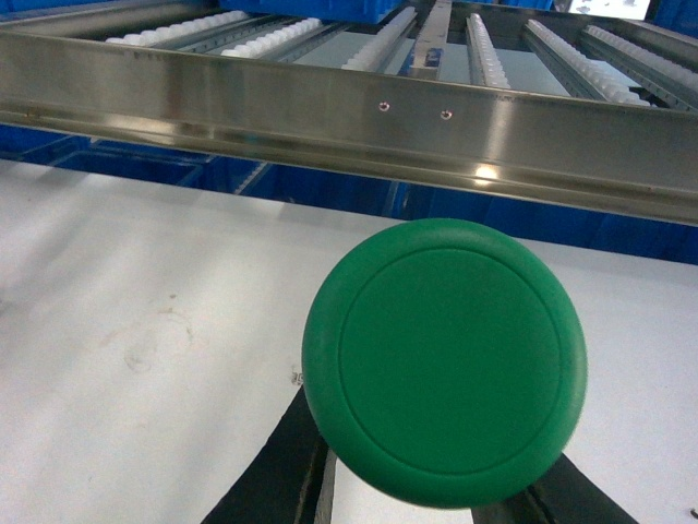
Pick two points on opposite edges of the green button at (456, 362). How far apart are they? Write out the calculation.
True span ~ 4.1 cm
Opposite edges: (303, 370), (586, 356)
Span in the image = sqrt((586 - 303)**2 + (370 - 356)**2) = 283 px
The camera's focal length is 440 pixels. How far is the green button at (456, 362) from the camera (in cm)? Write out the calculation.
Depth = focal length * true span / span in the image = 440 * 4.1 / 283 = 6.4 cm
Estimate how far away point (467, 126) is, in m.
0.389
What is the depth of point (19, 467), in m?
0.306
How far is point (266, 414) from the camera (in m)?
0.343
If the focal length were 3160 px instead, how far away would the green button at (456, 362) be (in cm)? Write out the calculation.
Depth = focal length * true span / span in the image = 3160 * 4.1 / 283 = 45.8 cm
